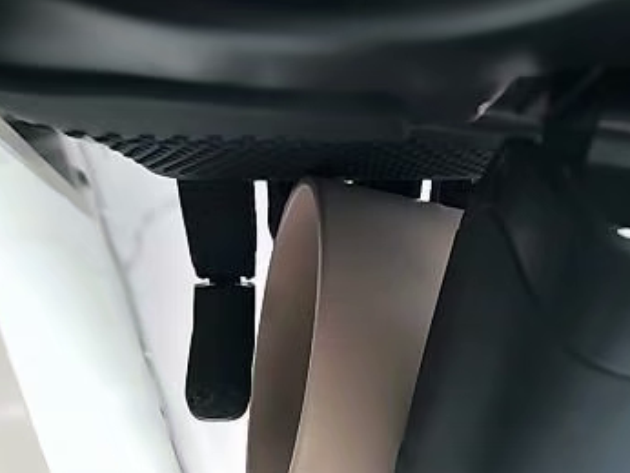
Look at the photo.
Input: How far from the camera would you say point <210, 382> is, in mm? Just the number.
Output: 147
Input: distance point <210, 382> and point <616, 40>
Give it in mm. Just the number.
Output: 125
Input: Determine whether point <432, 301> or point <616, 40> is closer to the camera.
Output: point <616, 40>
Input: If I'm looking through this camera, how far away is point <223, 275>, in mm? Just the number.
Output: 154
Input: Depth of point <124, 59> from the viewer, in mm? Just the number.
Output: 55
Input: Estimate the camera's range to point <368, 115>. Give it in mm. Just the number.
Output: 63
